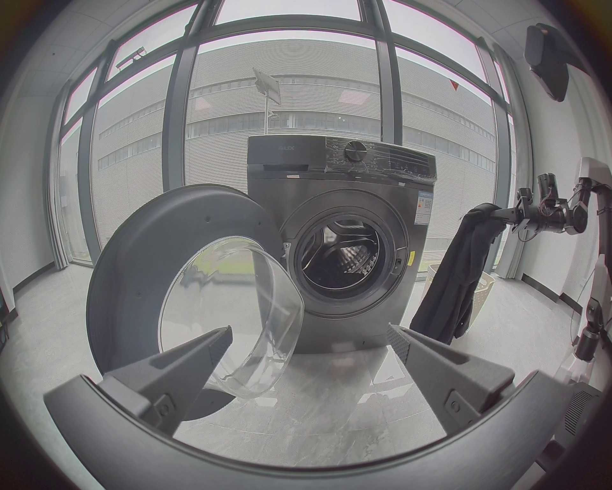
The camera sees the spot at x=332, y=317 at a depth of 59 cm.
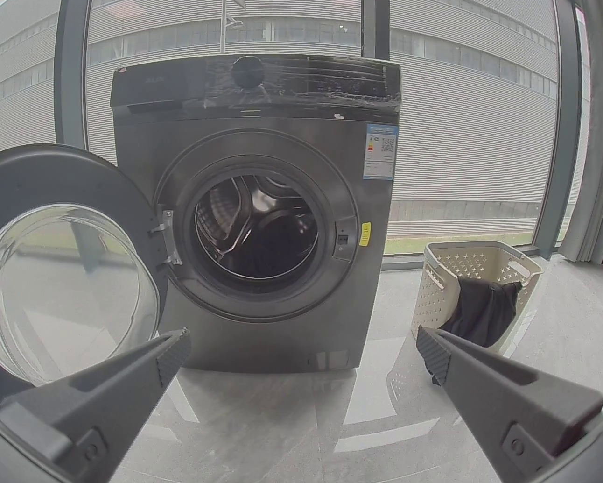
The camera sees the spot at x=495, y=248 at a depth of 79 cm.
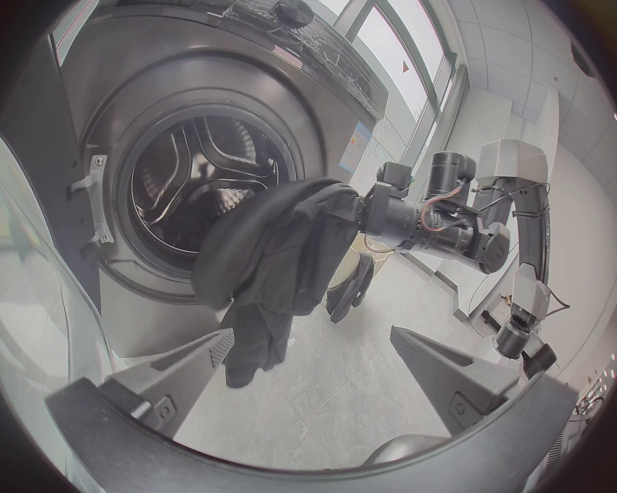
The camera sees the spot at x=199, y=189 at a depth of 44 cm.
